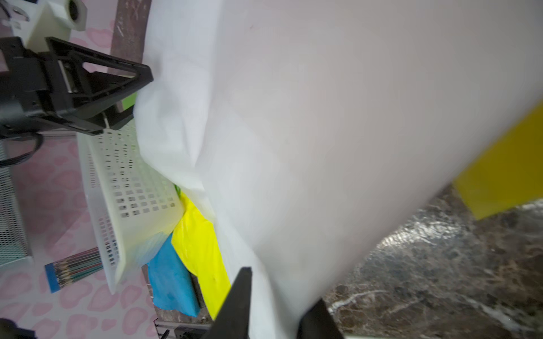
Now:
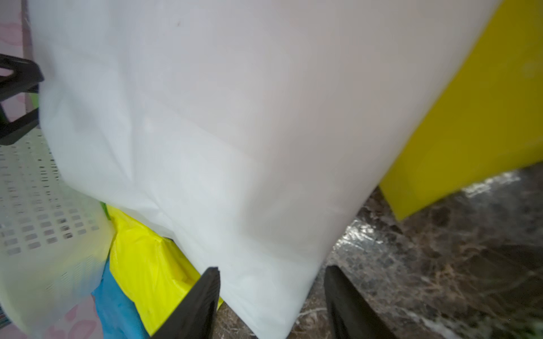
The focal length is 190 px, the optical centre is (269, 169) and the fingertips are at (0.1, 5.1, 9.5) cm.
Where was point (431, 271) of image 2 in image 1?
[495, 265]
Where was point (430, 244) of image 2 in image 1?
[496, 242]
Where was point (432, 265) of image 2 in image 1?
[496, 259]
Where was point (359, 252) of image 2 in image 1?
[424, 245]
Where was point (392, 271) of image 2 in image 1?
[455, 263]
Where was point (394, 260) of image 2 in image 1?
[459, 253]
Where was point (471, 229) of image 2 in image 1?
[538, 232]
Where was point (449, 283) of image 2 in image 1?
[512, 276]
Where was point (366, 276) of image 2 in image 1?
[429, 265]
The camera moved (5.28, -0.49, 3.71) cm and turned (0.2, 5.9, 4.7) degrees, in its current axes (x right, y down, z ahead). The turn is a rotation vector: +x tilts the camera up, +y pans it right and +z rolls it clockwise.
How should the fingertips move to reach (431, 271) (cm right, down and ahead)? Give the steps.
Match in image 1: (495, 265)
Lens distortion: small
With the camera's turn undone = (495, 265) rotated by (-0.2, -5.9, -4.7) degrees = (459, 239)
Shift in y = 239 - 271 = -32 px
Pixels from centre = 239 - 169 = 70 px
Depth = (focal length * move down - pixels from centre * move ahead) / shift = (190 * (-0.49) - 70 * 3.71) / (-32) = (-93.1 - 259.7) / (-32) = -352.8 / (-32) = 11.0 cm
Right of the camera ~ 9.4 cm
Down from the camera ~ 5.5 cm
From the fingertips = (right, down, depth) - fingertips = (9.4, 5.5, 11.0) - (0.1, 5.1, 9.5) = (9.3, 0.4, 1.5) cm
Between the fingers? no
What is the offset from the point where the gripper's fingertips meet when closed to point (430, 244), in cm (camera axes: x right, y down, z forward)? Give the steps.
Match in image 1: (496, 242)
Lens distortion: small
With the camera's turn undone = (496, 242) rotated by (-0.2, -5.9, -4.7) degrees = (458, 219)
Shift in x = 458 - 430 = 28 px
Pixels from centre = 458 - 269 = 189 px
Depth = (focal length * move right - pixels from centre * move ahead) / shift = (190 * 5.28 - 189 * 3.71) / 28 = (1003.2 - 701.19) / 28 = 302.01 / 28 = 10.8 cm
Right of the camera ~ 9.2 cm
Down from the camera ~ 3.9 cm
From the fingertips = (right, down, depth) - fingertips = (9.2, 3.9, 10.8) - (0.1, 5.1, 9.5) = (9.1, -1.2, 1.3) cm
Between the fingers? no
